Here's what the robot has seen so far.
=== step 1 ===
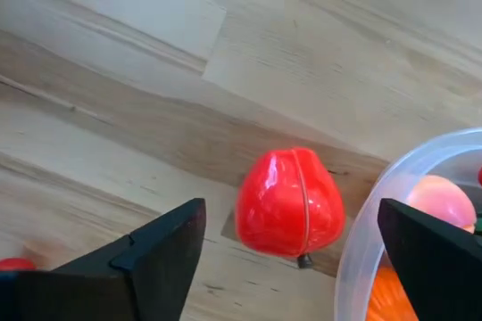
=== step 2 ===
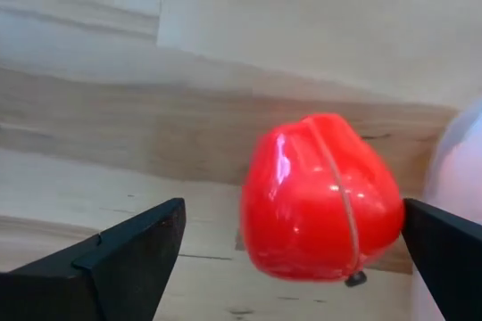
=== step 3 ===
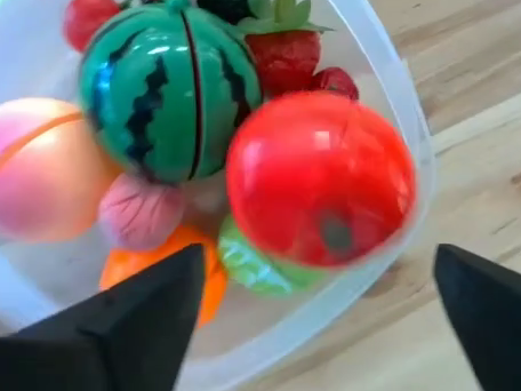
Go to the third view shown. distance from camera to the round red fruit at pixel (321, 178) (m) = 0.093
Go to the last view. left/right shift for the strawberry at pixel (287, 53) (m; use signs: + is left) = +0.013
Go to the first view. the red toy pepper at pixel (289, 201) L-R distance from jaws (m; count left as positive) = +0.002
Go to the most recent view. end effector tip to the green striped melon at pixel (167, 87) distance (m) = 0.069
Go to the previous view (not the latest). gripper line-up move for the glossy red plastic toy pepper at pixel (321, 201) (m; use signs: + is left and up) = (-0.005, +0.015)
